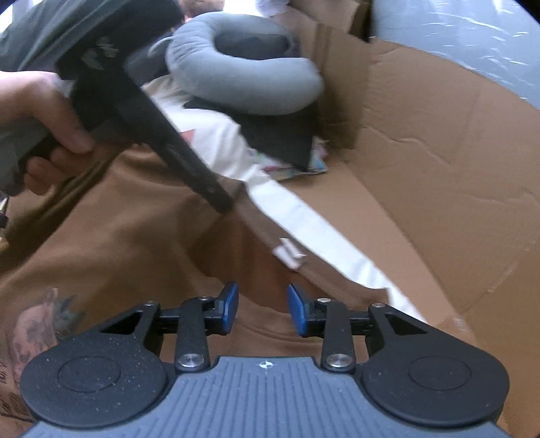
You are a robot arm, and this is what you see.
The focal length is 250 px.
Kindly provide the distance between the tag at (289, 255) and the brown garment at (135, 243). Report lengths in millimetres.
About 138 millimetres.
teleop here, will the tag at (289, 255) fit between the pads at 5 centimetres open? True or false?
True.
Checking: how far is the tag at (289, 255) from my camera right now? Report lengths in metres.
About 0.210 metres.
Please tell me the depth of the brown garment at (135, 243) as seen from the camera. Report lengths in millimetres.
About 205 millimetres.
